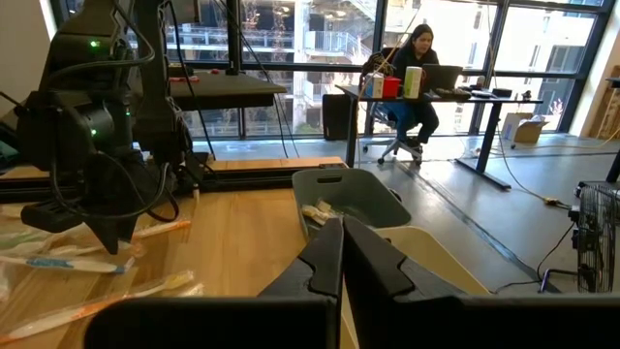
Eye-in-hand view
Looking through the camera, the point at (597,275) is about 1.34 meters away.
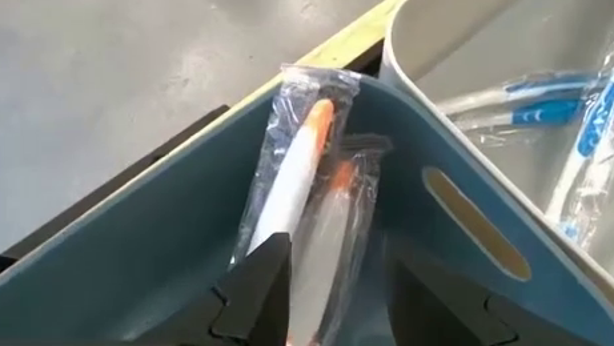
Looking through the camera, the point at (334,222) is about 0.15 meters away.
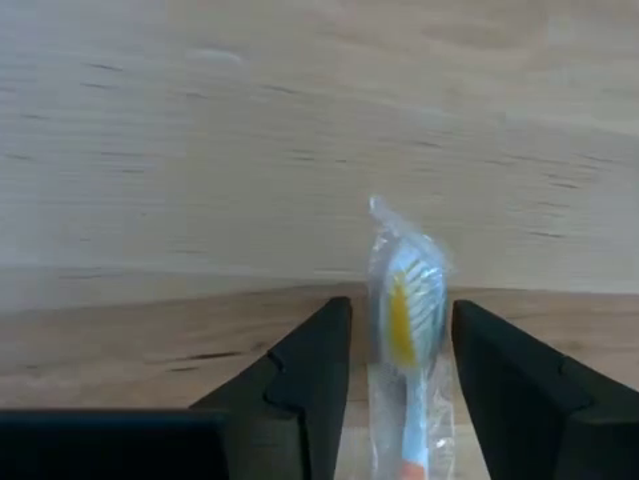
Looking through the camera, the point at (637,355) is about 0.11 meters away.
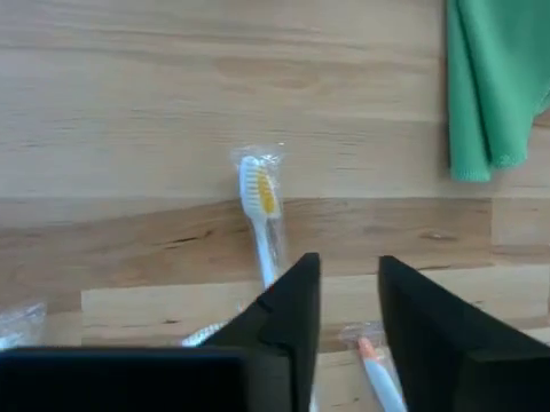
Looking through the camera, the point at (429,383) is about 0.06 meters away.
